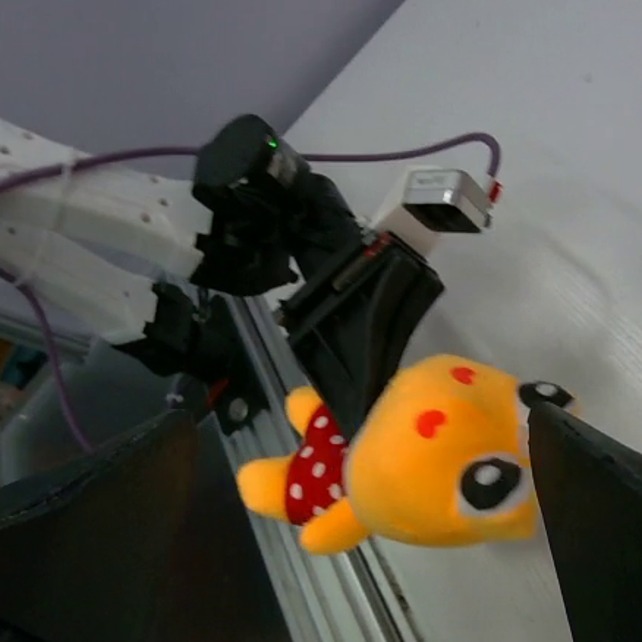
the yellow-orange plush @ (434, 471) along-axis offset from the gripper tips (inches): 2
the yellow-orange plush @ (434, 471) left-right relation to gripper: right
